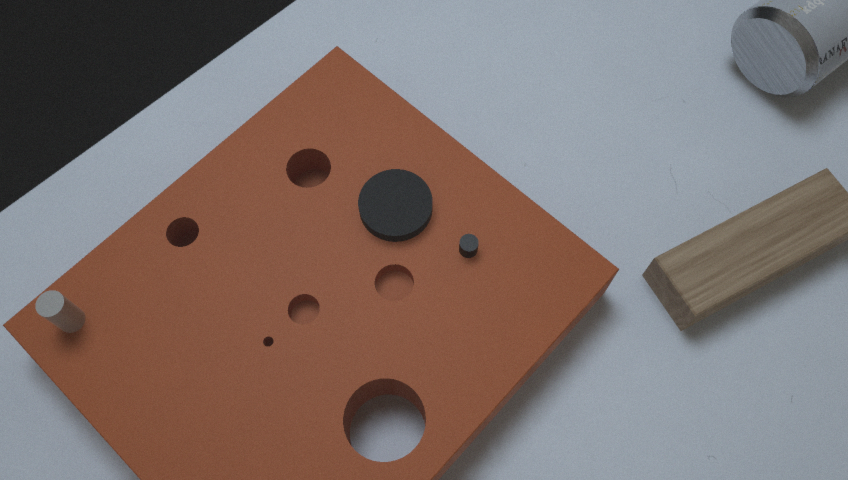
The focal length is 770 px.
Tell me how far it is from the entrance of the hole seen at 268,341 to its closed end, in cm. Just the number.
0.7
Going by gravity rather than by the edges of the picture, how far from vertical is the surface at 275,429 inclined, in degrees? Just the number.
90
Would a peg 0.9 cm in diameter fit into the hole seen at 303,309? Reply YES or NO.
YES.
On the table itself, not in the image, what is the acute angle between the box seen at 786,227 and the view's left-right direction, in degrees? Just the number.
28
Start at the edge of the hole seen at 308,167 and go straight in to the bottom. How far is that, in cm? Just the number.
2.1
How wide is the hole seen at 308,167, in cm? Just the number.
2.2
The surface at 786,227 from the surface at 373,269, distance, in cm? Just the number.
19.7
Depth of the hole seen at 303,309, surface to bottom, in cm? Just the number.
0.9
